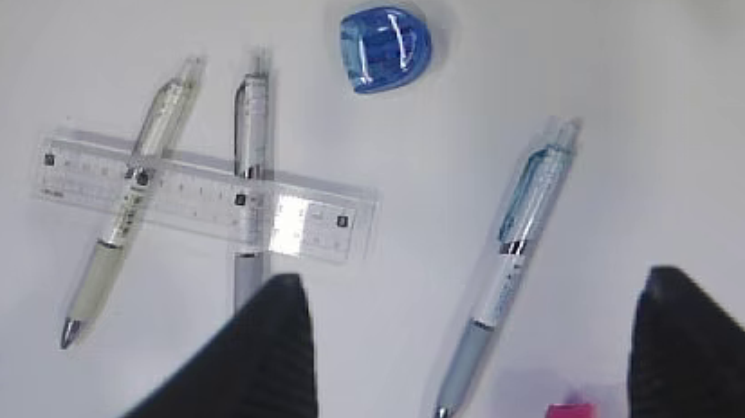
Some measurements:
How far is the ruler at pixel (316,220) from the end of the gripper fingers?
Answer: About 30.1cm from the ruler at pixel (316,220).
How distant is the pen at pixel (545,172) from the gripper fingertips?
Answer: approx 26.7cm
